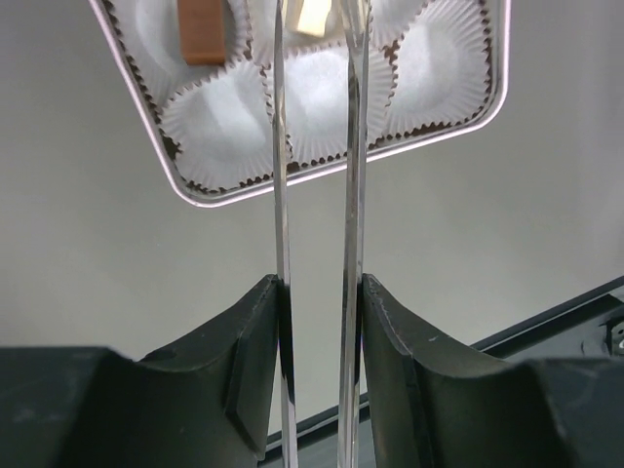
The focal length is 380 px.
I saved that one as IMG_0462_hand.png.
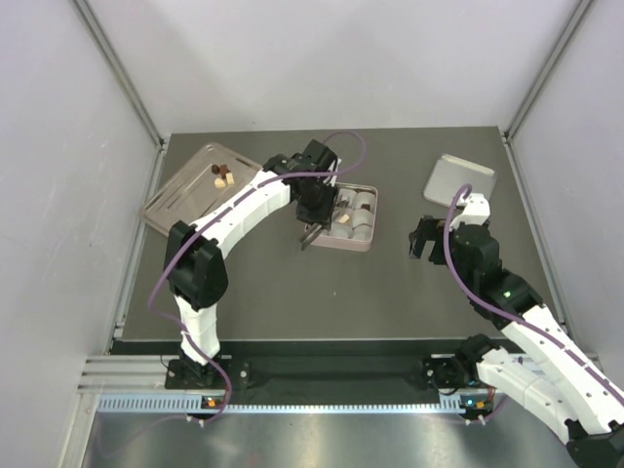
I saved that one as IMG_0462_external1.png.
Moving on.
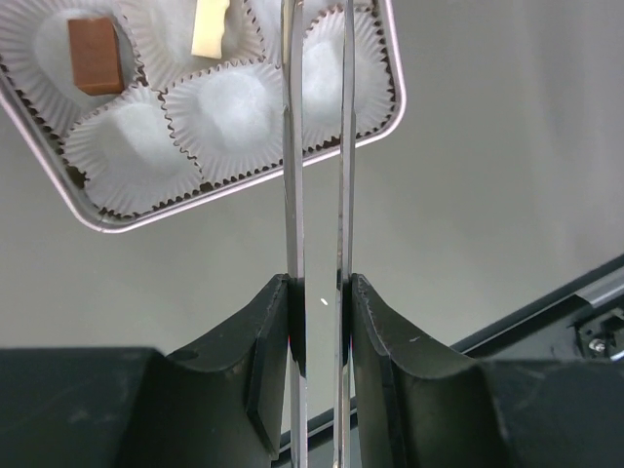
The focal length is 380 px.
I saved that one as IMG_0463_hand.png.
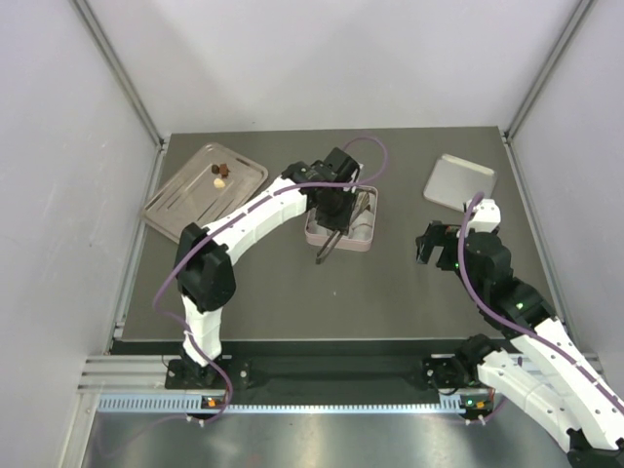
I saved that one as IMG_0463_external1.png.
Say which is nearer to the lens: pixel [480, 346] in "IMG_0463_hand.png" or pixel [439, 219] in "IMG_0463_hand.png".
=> Pixel [439, 219] in "IMG_0463_hand.png"
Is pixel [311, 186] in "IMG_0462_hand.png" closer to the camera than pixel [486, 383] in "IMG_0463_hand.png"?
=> No
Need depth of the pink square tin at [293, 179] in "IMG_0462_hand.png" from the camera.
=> ~20.5 cm
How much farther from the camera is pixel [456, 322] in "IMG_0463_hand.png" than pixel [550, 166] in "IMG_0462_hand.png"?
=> 6.4 cm
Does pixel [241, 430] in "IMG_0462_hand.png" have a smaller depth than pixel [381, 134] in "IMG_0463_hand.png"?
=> Yes
